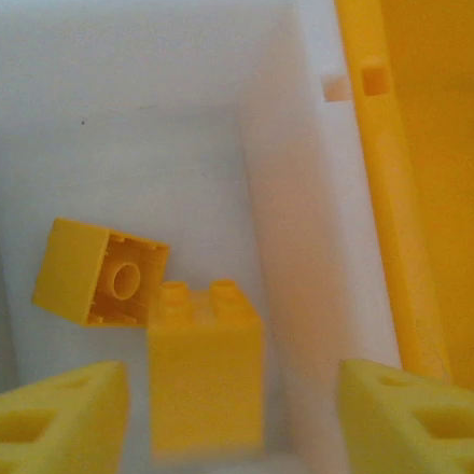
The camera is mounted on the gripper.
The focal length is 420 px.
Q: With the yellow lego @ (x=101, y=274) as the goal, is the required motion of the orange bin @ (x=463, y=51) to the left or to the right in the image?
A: left
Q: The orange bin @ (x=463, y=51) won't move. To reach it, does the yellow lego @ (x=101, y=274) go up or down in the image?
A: up
